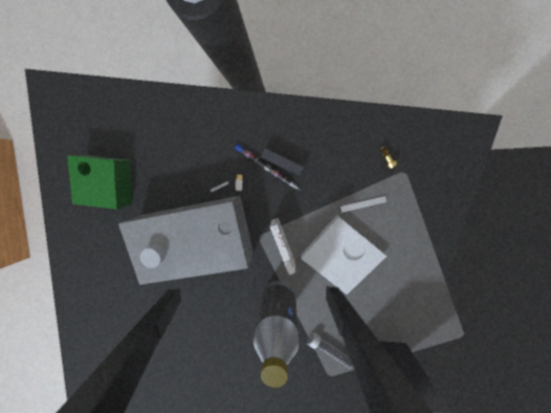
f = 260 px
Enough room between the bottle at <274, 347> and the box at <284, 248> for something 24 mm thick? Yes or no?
Yes

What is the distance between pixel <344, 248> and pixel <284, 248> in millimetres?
103

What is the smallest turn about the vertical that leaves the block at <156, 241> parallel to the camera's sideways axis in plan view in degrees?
11

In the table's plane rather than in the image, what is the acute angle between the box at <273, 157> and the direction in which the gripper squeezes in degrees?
26

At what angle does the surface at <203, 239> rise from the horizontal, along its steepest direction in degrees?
0

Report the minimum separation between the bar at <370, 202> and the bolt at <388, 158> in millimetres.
41

